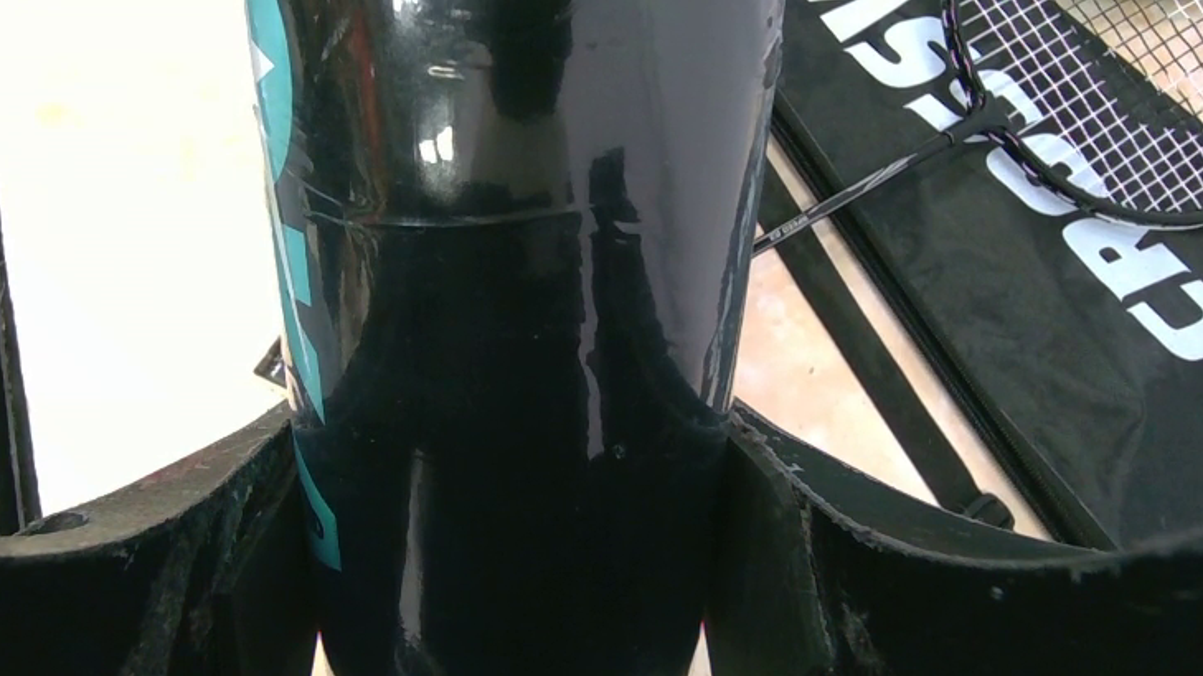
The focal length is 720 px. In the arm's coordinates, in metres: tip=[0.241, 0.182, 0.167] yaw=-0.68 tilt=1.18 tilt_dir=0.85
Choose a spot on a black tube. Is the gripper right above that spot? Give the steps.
Black tube: pixel (518, 38)
Spot straight below the gripper: (517, 390)
Gap right in the picture ≈ -0.007 m
Gap up in the picture ≈ 0.015 m
Picture right, in the arm's axes = (cos(yaw), sin(yaw)) = (cos(-0.68), sin(-0.68)) = (0.778, -0.629)
Picture up, in the arm's axes = (-sin(yaw), cos(yaw)) = (0.629, 0.778)
Move = gap right × picture right + gap up × picture up = -0.007 × (0.778, -0.629) + 0.015 × (0.629, 0.778) = (0.004, 0.016) m
New position = tip + move = (0.241, 0.182) + (0.004, 0.016) = (0.245, 0.198) m
Distance to move = √(0.004² + 0.016²) = 0.016 m
Lined up (within 0.02 m)? 0.016 < 0.02, so yes
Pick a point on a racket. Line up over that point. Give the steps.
Racket: pixel (1111, 48)
Spot straight below the gripper: (517, 390)
Gap right in the picture ≈ 0.304 m
Gap up in the picture ≈ 0.198 m
Picture right, in the arm's axes = (cos(yaw), sin(yaw)) = (cos(-0.68), sin(-0.68)) = (0.778, -0.629)
Picture up, in the arm's axes = (-sin(yaw), cos(yaw)) = (0.629, 0.778)
Move = gap right × picture right + gap up × picture up = 0.304 × (0.778, -0.629) + 0.198 × (0.629, 0.778) = (0.361, -0.037) m
New position = tip + move = (0.241, 0.182) + (0.361, -0.037) = (0.602, 0.145) m
Distance to move = √(0.361² + (-0.037)²) = 0.363 m
Lined up already (within 0.02 m)? 0.363 ≥ 0.02, so no
